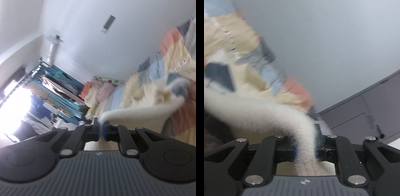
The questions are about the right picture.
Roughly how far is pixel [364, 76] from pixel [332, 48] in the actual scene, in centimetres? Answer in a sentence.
The direct distance between pixel [364, 76] and pixel [332, 48] works out to 58.5 centimetres.

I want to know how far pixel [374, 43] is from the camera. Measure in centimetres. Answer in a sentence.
Seen from the camera, pixel [374, 43] lies at a depth of 194.7 centimetres.

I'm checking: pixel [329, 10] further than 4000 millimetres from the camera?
no

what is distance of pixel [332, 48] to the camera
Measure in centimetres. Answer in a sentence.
Relative to the camera, pixel [332, 48] sits at a depth of 199.8 centimetres.

